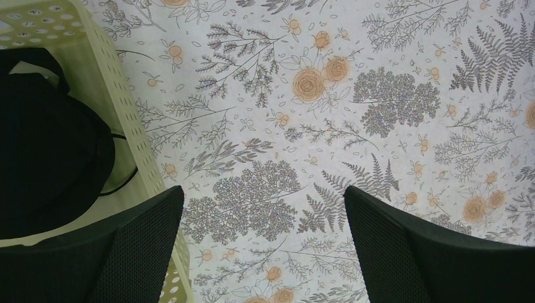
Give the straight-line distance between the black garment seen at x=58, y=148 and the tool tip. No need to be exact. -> about 21 centimetres
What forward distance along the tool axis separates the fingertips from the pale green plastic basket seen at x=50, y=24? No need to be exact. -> about 15 centimetres
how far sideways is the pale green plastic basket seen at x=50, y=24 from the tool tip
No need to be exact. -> left by 19 centimetres
